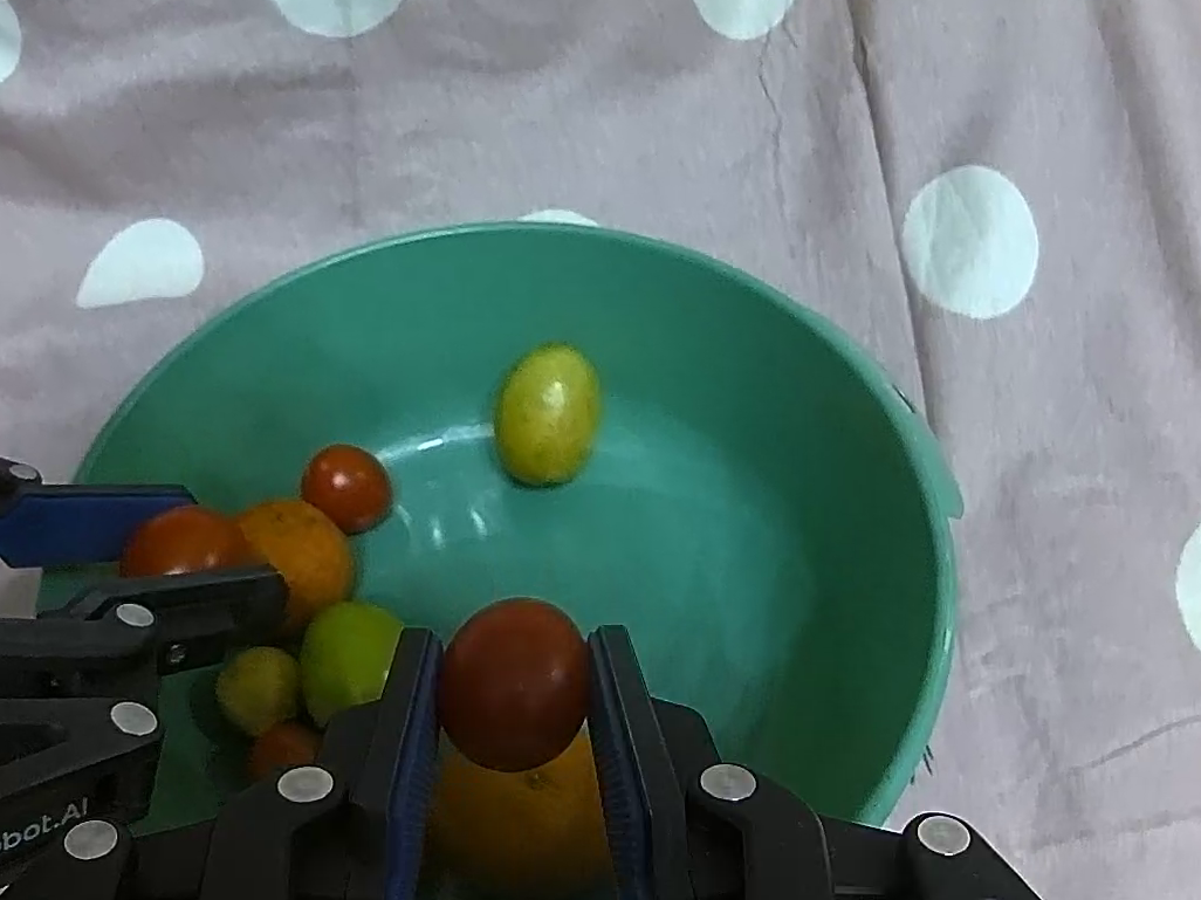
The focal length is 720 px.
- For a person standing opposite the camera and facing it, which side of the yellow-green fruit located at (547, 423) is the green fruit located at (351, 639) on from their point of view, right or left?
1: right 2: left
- 1
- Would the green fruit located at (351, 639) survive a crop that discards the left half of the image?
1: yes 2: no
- 2
